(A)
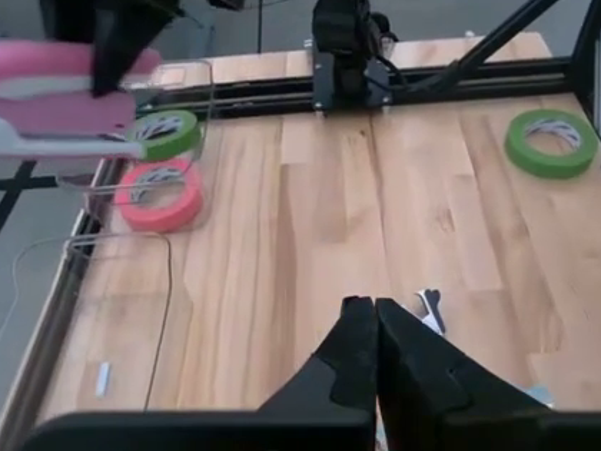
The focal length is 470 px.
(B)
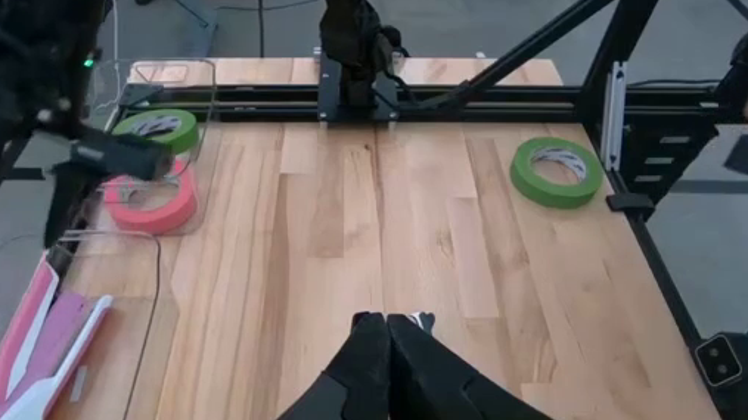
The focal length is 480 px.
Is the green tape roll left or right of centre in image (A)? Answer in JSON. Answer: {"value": "right"}
